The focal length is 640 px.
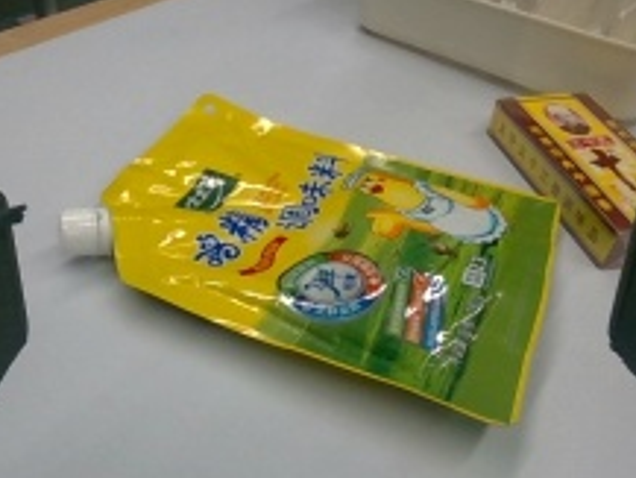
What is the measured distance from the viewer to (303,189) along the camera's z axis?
31.6 centimetres

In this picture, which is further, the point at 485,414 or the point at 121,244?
the point at 121,244

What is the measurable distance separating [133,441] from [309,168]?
0.543 feet

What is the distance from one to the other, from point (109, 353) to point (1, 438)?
0.158 ft

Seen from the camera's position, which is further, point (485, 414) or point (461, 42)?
point (461, 42)

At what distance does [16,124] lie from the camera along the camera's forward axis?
0.351 metres

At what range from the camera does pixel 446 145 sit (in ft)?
1.236

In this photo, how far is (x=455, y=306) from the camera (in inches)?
9.73

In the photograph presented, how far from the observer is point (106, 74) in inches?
15.86

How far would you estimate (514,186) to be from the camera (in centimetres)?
35.0

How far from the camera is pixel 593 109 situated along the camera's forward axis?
0.376m

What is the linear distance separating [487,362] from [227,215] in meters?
0.132

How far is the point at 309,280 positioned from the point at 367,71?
8.80 inches

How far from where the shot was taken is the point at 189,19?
1.566 ft

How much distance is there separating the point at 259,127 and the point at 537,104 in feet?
0.528

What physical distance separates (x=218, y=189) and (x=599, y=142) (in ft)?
0.670

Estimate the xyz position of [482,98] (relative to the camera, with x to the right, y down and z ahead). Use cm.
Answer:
(10.6, -9.1, 42.2)

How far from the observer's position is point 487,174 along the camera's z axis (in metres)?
0.356

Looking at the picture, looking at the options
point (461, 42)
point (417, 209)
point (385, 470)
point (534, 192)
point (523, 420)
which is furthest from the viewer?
point (461, 42)

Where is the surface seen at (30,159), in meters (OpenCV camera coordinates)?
(-0.152, -0.042, 0.327)

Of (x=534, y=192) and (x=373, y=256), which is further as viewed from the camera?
(x=534, y=192)

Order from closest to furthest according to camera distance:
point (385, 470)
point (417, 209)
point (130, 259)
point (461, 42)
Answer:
point (385, 470) < point (130, 259) < point (417, 209) < point (461, 42)

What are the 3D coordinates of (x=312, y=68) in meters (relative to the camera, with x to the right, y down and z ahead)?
(-0.005, -0.115, 0.434)
